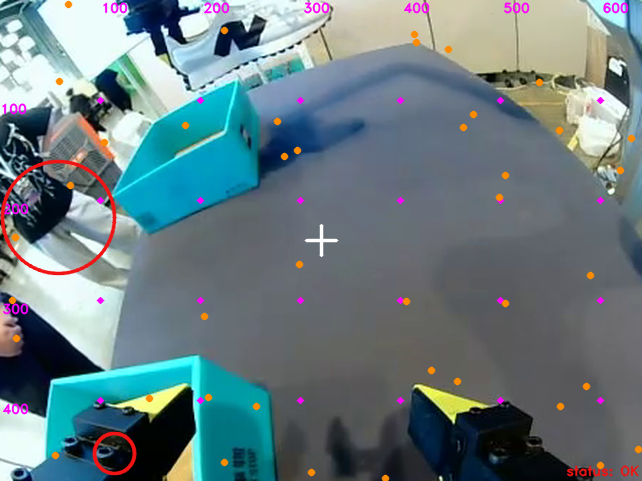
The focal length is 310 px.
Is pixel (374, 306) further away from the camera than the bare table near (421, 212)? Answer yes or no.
no

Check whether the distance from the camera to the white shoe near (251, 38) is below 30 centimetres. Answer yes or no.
no

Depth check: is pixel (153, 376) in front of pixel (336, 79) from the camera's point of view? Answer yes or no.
yes

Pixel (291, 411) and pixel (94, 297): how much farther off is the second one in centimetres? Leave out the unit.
157.9

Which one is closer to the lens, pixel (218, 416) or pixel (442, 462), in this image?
pixel (442, 462)

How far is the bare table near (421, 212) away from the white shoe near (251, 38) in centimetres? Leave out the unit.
39.6

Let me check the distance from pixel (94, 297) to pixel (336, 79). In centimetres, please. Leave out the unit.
230.1

